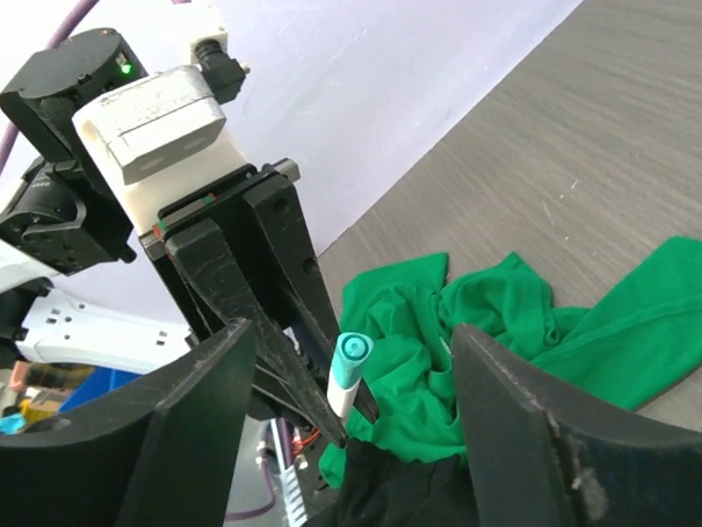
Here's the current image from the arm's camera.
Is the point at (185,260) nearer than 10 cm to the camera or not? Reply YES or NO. NO.
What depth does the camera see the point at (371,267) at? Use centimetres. 67.8
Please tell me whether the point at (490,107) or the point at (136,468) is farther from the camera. point at (490,107)
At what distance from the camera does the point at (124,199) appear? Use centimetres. 21.0
